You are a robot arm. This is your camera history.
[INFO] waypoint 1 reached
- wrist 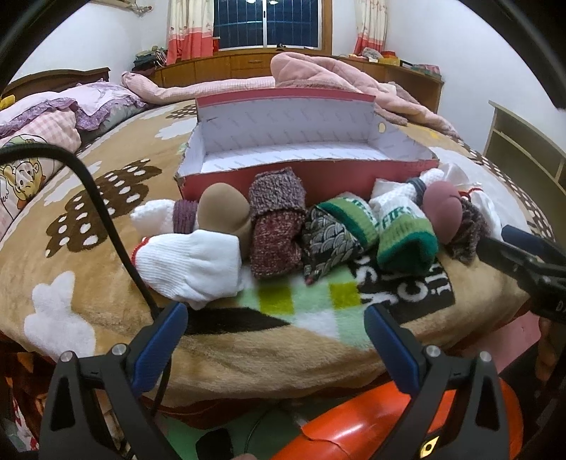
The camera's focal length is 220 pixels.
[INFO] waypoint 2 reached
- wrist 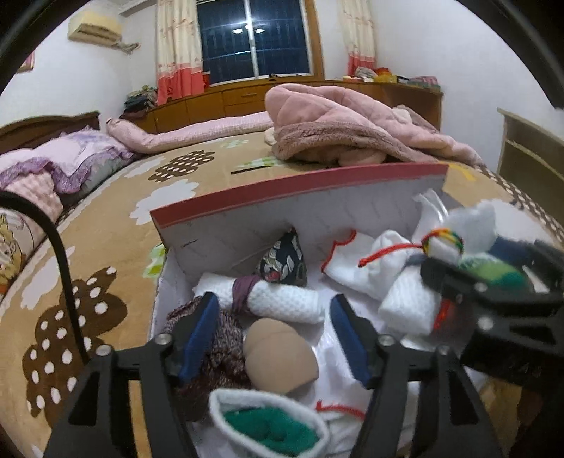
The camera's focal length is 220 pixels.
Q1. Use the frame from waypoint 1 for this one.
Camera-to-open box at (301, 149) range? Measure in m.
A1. 0.30 m, roughly.

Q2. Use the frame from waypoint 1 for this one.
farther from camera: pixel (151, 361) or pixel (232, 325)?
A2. Pixel (232, 325) sits farther back.

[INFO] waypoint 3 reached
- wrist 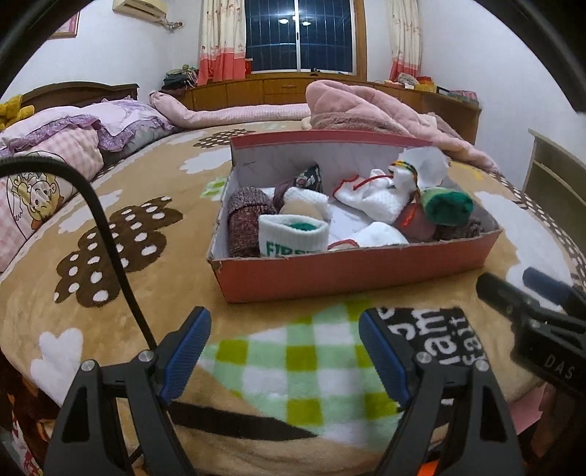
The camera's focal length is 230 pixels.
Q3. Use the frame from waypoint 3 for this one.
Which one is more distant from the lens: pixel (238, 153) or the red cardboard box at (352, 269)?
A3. Pixel (238, 153), I'd say.

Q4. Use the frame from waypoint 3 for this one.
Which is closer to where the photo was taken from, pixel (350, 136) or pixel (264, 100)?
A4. Pixel (350, 136) is in front.

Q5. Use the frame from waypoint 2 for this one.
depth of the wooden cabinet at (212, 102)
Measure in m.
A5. Maybe 1.78 m.

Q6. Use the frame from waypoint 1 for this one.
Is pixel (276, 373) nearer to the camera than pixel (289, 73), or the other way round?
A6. It's pixel (276, 373).

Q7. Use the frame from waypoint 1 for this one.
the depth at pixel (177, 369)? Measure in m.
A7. I'd estimate 0.12 m.

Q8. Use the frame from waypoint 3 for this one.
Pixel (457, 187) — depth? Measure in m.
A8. Around 0.21 m.

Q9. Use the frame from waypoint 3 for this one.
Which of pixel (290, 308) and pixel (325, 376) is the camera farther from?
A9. The more distant is pixel (290, 308).

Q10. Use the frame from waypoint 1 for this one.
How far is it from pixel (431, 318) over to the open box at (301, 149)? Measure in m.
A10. 0.27 m or so.

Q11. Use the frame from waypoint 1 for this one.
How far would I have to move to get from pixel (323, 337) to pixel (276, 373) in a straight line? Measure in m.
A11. 0.04 m or so.

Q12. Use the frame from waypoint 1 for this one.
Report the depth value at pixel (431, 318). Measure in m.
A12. About 0.12 m from the camera.

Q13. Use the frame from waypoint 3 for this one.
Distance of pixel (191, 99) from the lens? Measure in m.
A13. Roughly 1.85 m.

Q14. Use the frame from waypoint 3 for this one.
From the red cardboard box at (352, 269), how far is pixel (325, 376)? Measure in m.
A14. About 0.07 m.

